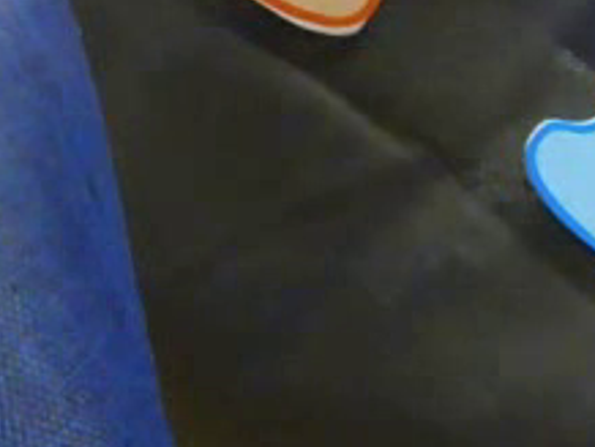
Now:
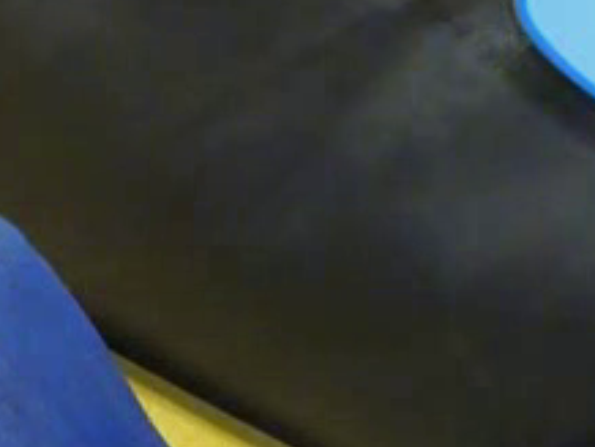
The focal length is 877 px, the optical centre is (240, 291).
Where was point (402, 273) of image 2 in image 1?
[400, 414]
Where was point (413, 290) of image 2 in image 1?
[410, 430]
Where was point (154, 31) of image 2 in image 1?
[172, 170]
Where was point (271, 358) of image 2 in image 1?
out of view
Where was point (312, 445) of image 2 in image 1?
out of view
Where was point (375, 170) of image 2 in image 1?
[379, 314]
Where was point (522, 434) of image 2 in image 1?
out of view
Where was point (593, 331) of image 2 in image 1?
out of view
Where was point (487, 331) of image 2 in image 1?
out of view
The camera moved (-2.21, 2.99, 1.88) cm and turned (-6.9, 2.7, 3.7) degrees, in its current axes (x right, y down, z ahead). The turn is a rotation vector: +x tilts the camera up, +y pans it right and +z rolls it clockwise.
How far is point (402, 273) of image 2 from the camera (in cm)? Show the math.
Match in image 1: (400, 414)
Lens distortion: too large to triangulate
Estimated depth ≈ 54.9 cm
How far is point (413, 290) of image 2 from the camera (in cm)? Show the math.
Match in image 1: (410, 430)
Lens distortion: too large to triangulate
Estimated depth ≈ 55.4 cm
